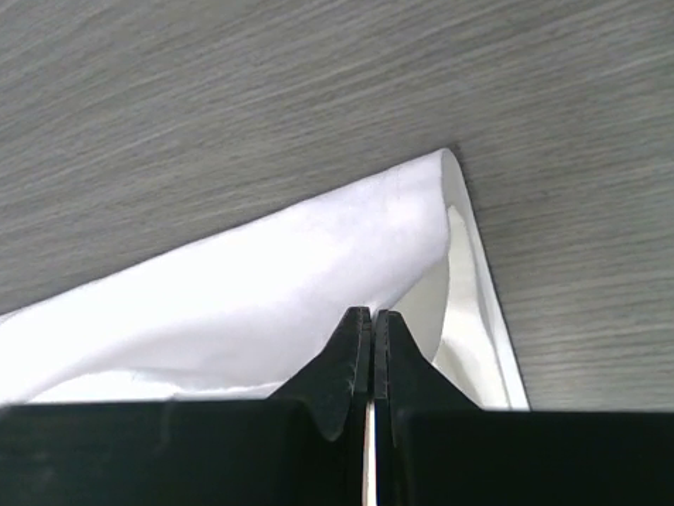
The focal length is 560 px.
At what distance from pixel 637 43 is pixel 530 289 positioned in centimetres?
9.1

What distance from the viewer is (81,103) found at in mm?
295

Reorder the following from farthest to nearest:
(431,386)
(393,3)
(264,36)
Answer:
1. (264,36)
2. (393,3)
3. (431,386)

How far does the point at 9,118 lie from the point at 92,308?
11.7 cm

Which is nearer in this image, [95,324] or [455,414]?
[455,414]

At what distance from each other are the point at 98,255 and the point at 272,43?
0.507 ft

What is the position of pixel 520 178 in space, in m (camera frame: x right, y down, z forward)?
(0.067, -0.027, 0.197)

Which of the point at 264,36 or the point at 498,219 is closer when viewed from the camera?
the point at 498,219

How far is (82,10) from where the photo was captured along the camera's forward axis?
283 millimetres

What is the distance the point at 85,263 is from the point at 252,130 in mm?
136

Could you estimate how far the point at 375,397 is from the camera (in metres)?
0.088

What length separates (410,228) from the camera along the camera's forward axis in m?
0.218

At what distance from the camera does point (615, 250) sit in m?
0.186

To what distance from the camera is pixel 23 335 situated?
1.144ft

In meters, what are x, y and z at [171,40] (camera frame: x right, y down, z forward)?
(-0.075, -0.098, 0.260)

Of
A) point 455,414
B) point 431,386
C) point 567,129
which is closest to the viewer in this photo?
point 455,414

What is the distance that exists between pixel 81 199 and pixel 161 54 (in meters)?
0.095

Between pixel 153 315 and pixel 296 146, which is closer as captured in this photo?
pixel 296 146

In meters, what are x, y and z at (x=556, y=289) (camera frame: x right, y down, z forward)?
(0.081, 0.013, 0.198)

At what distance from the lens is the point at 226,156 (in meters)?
0.257

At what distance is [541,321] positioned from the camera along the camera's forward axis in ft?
0.665

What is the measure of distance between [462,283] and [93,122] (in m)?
0.207

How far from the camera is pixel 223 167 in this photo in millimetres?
259
